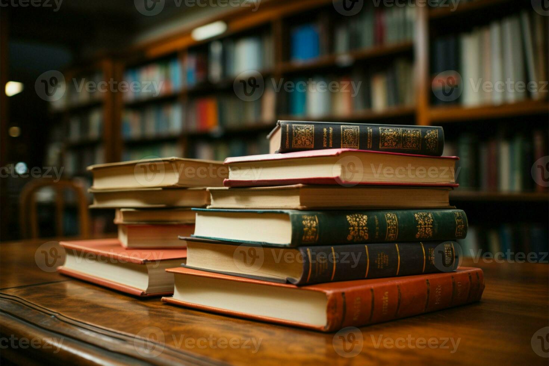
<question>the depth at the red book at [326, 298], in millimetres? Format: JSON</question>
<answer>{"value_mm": 489}</answer>
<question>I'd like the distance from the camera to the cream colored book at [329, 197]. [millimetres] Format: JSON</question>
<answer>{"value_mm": 546}</answer>
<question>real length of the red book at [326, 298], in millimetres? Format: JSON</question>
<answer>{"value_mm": 266}</answer>
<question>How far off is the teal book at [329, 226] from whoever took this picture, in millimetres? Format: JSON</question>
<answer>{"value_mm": 529}</answer>
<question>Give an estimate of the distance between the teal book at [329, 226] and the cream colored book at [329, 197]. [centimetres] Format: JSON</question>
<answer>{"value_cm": 2.9}</answer>
